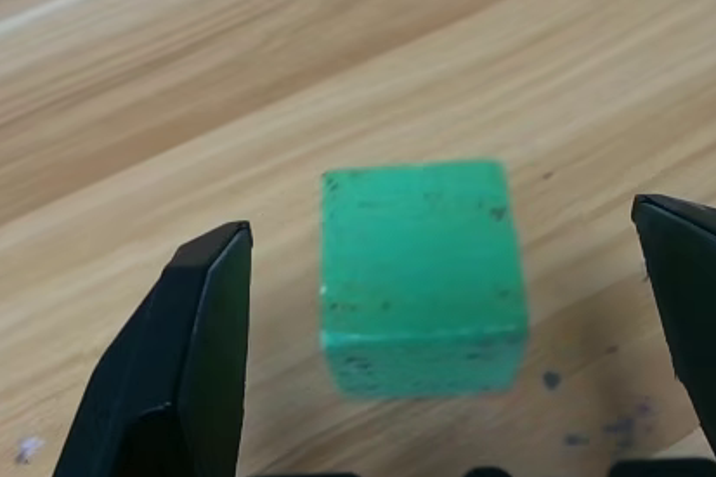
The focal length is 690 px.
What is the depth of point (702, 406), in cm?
9.6
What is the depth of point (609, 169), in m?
0.190
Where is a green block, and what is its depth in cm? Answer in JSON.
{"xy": [422, 262], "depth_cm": 13.6}
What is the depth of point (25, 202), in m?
0.201
